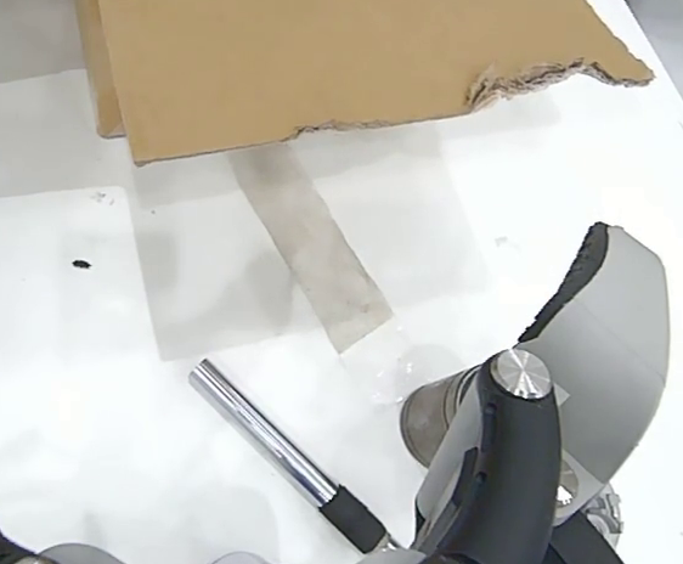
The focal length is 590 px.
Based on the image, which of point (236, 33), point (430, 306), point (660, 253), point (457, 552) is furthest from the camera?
point (660, 253)

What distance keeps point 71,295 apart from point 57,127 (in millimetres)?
118

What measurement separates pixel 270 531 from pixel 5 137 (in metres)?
0.289

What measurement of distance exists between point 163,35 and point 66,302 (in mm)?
185

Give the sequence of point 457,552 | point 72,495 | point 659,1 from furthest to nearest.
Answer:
1. point 659,1
2. point 72,495
3. point 457,552

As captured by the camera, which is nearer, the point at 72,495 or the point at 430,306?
the point at 72,495

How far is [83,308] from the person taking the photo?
331mm

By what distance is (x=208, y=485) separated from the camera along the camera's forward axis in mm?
324

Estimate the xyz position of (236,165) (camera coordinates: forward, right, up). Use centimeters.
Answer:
(38.8, -7.6, 7.5)

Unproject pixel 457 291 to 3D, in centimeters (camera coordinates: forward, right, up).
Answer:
(40.7, 7.3, -0.8)

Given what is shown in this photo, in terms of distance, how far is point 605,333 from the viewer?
0.300 feet

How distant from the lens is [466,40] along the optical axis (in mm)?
247

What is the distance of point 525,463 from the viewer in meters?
0.081

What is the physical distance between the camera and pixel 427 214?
419 millimetres

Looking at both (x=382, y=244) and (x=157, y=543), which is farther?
(x=382, y=244)

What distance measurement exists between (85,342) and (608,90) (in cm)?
46.7

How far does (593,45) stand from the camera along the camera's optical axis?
26.4cm

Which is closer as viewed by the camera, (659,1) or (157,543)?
(157,543)

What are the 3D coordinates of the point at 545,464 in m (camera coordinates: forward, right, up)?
(0.082, 0.026, -0.024)

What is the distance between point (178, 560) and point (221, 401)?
81 millimetres

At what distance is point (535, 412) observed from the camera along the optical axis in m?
0.086

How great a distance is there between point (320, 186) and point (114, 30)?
0.208m

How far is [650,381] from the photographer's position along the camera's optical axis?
3.54 inches
